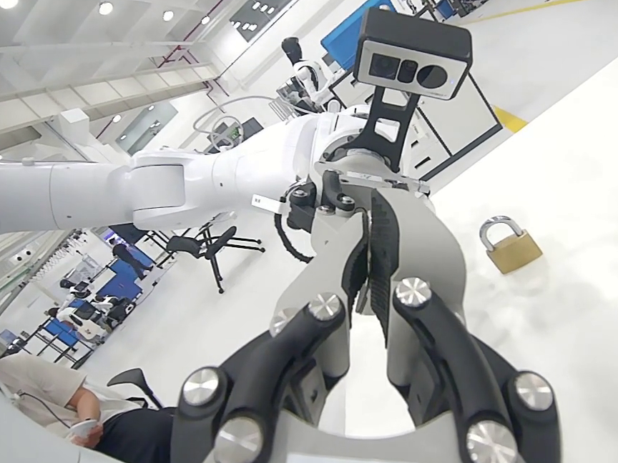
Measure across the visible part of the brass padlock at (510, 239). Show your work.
Real size ≈ 4.1 cm
Endpoints: (489, 256), (524, 230)
Size in the image = √((524 - 489)² + (256 - 230)²) = 44 px
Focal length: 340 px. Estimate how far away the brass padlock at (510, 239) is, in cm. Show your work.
Depth = focal length × real size / size in the image = 340 × 4.1 / 44 = 31.7 cm
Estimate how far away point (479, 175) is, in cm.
52.2
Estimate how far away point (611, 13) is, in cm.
227.7
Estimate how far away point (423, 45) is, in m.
0.196
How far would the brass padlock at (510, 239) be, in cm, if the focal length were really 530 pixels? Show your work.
Depth = focal length × real size / size in the image = 530 × 4.1 / 44 = 49.4 cm
